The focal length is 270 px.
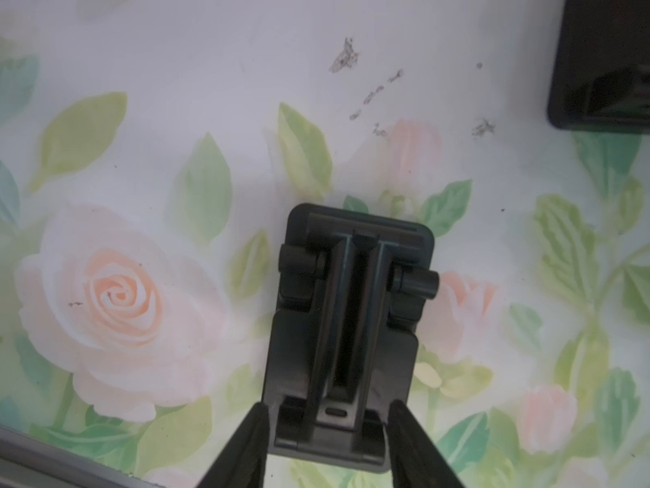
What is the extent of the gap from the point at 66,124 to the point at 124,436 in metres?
0.16

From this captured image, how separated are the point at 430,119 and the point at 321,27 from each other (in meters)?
0.06

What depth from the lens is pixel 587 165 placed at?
127 mm

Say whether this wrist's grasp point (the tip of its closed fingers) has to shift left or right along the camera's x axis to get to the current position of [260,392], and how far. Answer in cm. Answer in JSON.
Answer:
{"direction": "left", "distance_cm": 3.7}

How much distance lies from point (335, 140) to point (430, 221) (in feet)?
0.19

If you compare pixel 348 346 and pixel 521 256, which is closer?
pixel 348 346

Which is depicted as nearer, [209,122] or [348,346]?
[348,346]

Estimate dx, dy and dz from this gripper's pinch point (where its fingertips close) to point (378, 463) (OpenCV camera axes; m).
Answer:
(0.020, 0.031, 0.017)

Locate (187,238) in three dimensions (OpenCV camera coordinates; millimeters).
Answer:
(-68, -2, 137)

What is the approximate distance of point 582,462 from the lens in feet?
0.49

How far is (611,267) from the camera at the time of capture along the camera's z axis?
0.13 meters

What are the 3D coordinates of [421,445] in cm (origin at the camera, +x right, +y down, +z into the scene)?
(2.4, 4.7, 6.7)

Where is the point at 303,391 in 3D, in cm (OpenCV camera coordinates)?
(-1.0, 6.3, 12.3)

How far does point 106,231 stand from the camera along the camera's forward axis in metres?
0.14

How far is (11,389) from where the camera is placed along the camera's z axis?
0.15m

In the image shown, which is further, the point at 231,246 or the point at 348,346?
the point at 231,246

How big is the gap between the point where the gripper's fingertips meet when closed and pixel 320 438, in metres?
0.03

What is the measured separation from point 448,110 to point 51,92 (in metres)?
0.18

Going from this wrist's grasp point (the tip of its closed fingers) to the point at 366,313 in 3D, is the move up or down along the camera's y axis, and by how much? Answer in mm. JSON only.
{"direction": "up", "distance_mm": 29}

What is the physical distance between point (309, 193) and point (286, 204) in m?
0.01

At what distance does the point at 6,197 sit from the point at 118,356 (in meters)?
0.09

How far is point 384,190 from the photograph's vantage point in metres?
0.13

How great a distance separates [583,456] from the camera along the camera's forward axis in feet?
0.49

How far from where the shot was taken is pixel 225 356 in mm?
145

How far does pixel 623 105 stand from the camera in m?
0.11
